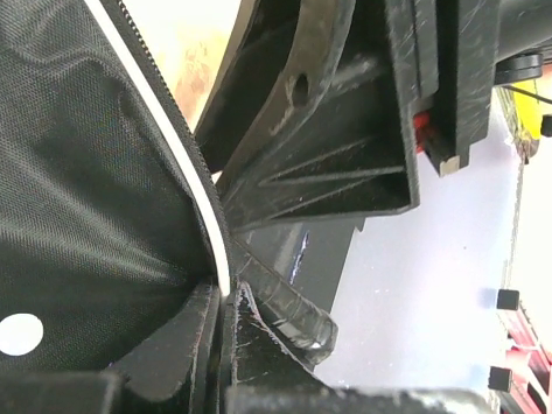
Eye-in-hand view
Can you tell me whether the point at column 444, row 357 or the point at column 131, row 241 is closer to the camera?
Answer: the point at column 131, row 241
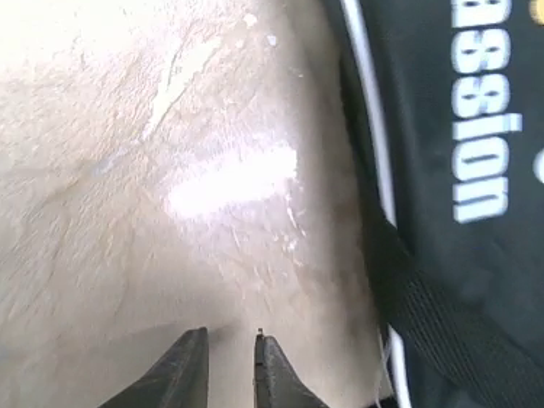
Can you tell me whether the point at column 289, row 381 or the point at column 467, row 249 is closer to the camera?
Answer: the point at column 289, row 381
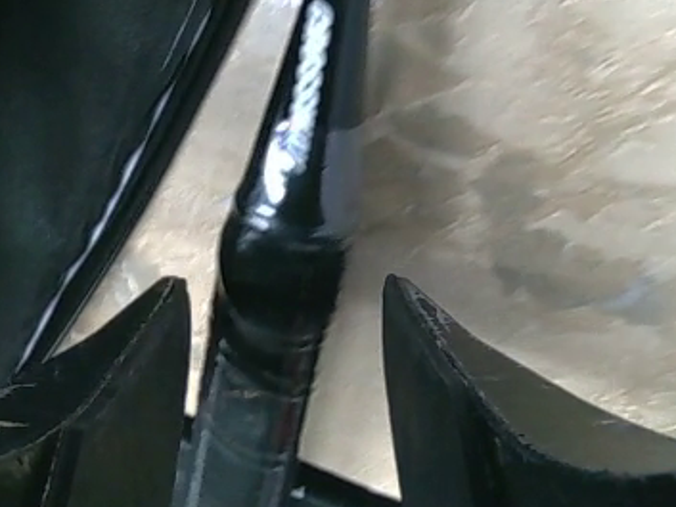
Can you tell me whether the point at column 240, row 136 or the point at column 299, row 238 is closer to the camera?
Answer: the point at column 299, row 238
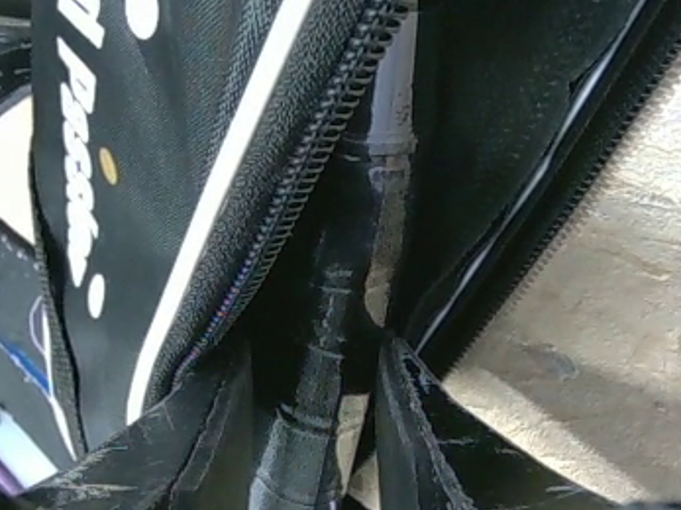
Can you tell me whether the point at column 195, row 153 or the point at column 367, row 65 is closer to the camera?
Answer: the point at column 367, row 65
